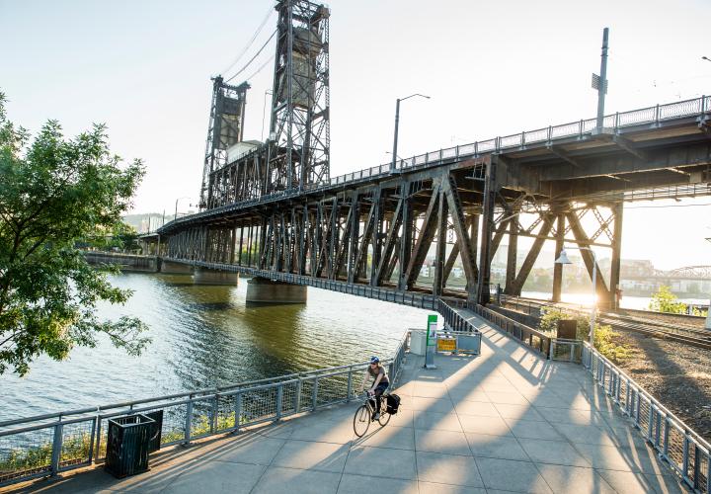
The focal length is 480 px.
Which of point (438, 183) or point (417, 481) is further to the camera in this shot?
point (438, 183)

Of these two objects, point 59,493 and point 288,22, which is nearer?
point 59,493

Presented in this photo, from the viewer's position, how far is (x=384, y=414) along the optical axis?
11.4 m

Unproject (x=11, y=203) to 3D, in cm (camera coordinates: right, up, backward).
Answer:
(-770, 98, -1066)

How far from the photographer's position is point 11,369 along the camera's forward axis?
25609mm

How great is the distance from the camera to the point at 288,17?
68.4m

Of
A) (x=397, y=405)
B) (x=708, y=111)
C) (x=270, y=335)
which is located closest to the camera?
(x=397, y=405)

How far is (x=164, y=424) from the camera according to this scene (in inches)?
689

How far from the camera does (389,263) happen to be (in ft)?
134

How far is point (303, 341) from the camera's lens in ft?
126

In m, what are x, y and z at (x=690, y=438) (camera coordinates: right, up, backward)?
(5.83, -3.33, -8.30)

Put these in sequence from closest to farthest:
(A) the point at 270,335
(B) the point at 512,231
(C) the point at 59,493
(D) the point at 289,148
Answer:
(C) the point at 59,493, (B) the point at 512,231, (A) the point at 270,335, (D) the point at 289,148

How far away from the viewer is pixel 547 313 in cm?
2491

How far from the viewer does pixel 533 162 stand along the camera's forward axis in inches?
1211

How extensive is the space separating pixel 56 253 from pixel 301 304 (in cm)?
5479

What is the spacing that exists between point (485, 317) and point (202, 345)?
69.0 feet

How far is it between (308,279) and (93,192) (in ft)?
109

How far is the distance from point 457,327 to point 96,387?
17.6 m

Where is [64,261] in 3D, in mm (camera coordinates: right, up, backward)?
(-6976, -343, -11438)

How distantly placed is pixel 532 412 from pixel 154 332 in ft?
111

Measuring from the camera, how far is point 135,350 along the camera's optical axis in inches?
559

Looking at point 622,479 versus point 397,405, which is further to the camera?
point 397,405

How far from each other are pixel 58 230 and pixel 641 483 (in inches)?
534
